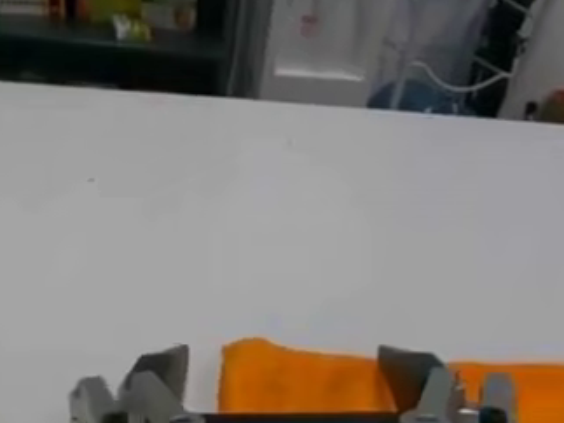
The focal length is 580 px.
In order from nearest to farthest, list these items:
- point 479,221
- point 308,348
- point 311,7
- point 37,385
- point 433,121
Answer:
point 37,385, point 308,348, point 479,221, point 433,121, point 311,7

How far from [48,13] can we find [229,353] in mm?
1487

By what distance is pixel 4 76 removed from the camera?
62.77 inches

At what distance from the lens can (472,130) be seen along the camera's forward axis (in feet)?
1.52

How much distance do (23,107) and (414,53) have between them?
1651 millimetres

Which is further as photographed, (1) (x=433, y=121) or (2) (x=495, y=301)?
(1) (x=433, y=121)

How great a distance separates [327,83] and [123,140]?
116.7 cm

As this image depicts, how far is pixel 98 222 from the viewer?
286 mm

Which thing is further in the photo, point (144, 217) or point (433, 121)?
point (433, 121)

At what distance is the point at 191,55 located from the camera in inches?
56.27

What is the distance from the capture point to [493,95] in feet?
5.51

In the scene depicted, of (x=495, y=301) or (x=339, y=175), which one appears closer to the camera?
(x=495, y=301)

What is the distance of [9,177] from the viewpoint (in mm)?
303

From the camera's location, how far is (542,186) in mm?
403

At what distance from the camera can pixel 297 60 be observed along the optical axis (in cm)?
143.4

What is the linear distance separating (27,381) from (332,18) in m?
1.32

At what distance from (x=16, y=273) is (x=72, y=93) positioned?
0.604ft

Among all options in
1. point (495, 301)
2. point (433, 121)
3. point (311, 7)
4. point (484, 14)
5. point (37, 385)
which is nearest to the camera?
point (37, 385)

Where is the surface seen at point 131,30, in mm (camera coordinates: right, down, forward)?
(-372, -445, 1408)

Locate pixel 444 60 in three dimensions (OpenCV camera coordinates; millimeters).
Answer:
(521, -486, 1880)

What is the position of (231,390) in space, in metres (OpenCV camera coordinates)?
(-0.020, 0.068, 0.217)

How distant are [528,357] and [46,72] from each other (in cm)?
164.1

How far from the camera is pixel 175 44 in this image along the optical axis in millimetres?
1454
